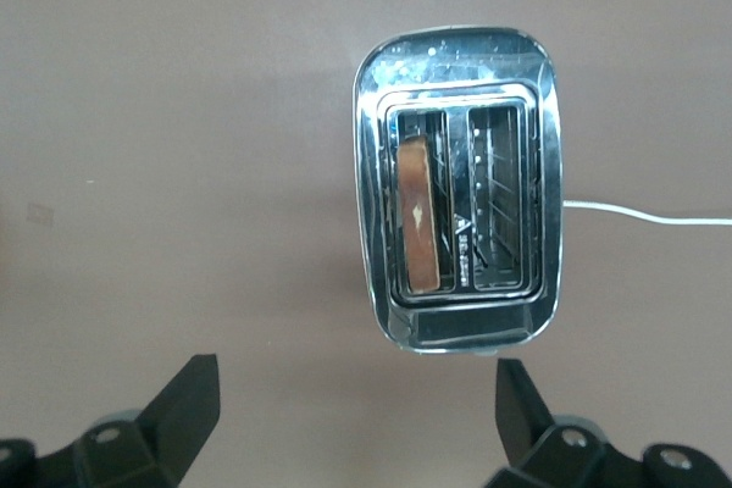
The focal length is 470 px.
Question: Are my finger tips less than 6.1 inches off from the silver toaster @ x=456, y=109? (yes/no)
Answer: No

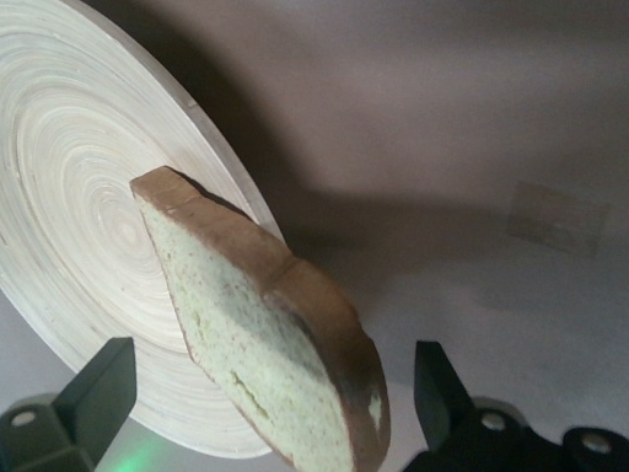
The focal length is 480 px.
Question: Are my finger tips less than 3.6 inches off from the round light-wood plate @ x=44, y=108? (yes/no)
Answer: No

